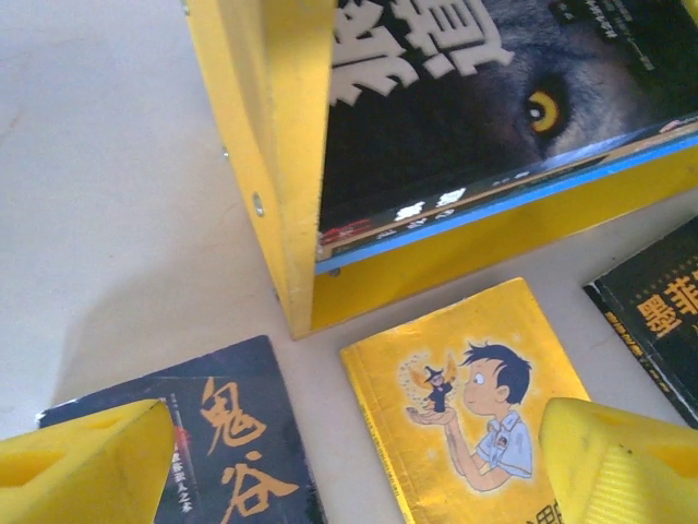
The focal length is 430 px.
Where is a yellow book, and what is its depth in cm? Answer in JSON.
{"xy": [469, 414], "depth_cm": 28.2}
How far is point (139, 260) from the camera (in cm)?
31.2
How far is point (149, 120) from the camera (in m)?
0.356
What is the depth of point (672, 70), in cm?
19.6
